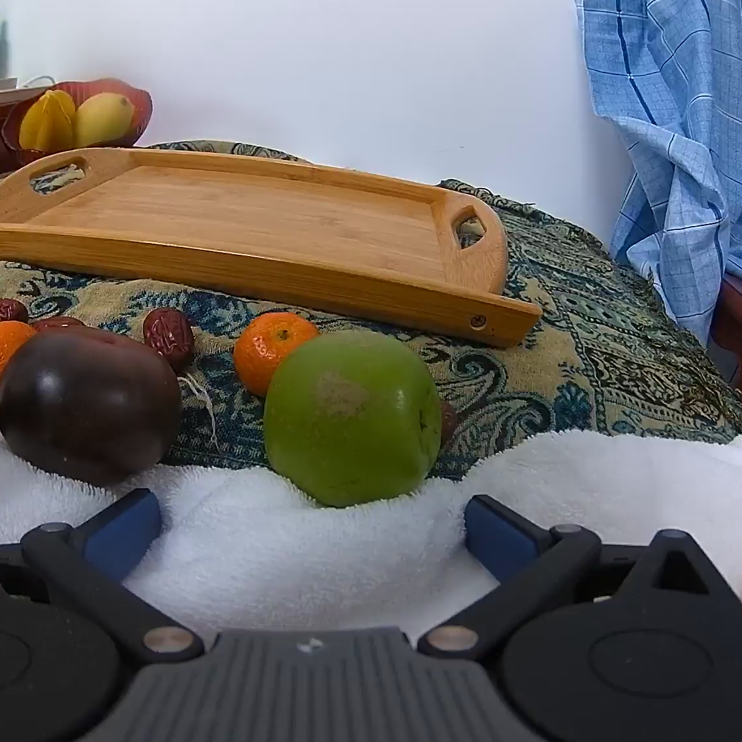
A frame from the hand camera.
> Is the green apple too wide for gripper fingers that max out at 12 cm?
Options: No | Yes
No
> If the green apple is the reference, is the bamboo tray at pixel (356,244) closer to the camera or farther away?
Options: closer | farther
farther
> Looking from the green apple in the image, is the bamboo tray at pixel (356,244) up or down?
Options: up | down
up
